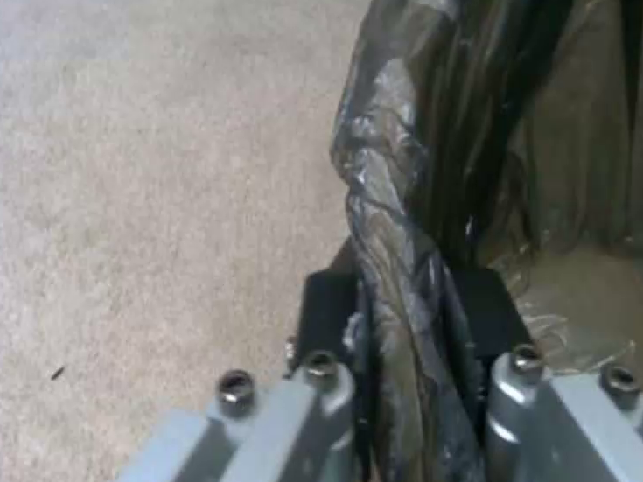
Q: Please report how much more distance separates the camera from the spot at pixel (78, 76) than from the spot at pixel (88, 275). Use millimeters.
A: Roughly 103 mm farther from the camera.
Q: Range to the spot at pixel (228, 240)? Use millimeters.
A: The spot at pixel (228, 240) sits about 380 mm away.
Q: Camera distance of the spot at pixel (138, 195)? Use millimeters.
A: Depth: 407 mm.
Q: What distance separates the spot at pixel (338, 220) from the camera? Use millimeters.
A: 384 mm, roughly.
